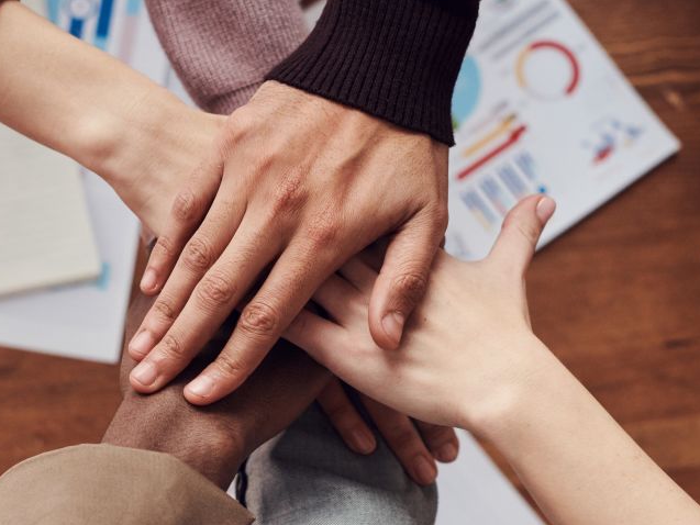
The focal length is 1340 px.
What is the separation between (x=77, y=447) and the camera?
2.45 ft

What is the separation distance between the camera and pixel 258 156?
2.86ft

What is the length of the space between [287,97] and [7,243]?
0.30 meters

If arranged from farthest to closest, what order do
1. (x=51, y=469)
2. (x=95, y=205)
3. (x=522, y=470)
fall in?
(x=95, y=205) → (x=522, y=470) → (x=51, y=469)

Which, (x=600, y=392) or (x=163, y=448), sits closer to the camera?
(x=163, y=448)

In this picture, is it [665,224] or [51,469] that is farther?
[665,224]

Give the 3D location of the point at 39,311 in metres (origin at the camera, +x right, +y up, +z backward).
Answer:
(-0.25, -0.04, -1.05)

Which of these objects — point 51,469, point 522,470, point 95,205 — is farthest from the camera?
point 95,205

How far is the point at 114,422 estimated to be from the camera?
2.80 ft

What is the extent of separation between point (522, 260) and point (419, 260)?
0.08 metres

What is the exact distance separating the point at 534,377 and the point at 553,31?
1.21 feet

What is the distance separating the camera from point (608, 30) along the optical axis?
1126 millimetres

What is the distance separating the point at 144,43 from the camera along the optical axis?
3.56 feet

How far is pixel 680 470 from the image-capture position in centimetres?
107

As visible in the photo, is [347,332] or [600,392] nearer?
[347,332]

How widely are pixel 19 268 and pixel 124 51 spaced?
20 cm

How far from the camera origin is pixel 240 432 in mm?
834

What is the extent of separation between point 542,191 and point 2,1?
1.51 ft

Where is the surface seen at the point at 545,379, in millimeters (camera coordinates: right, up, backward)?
(126, -75, -871)

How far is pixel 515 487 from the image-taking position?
1.06 meters

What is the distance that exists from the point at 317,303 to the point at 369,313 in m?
0.06

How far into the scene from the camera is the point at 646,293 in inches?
43.1

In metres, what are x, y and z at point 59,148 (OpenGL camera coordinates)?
(-0.20, 0.08, -0.92)
